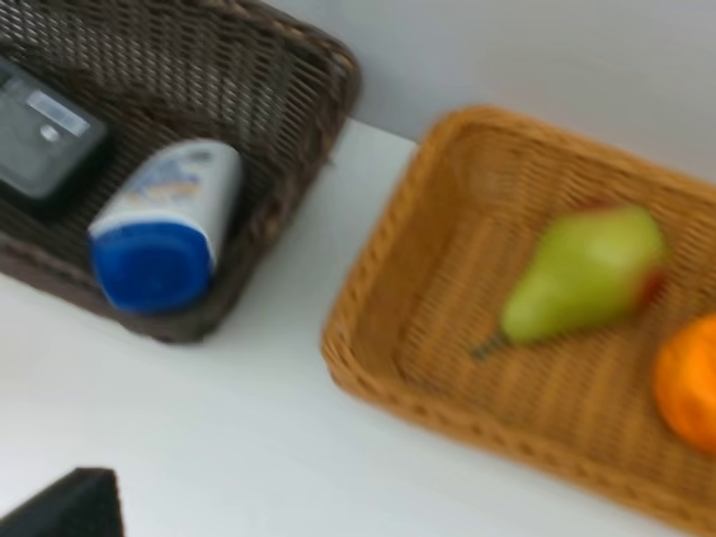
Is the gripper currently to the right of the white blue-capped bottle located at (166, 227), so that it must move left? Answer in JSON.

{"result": true}

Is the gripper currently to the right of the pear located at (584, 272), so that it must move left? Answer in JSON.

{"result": false}

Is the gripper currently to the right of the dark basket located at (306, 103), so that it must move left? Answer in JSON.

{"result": true}

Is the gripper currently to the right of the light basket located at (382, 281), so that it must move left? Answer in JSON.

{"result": true}

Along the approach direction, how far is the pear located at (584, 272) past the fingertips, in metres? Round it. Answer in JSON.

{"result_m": 0.27}

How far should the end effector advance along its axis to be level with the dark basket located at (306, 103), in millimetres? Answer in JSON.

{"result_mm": 341}

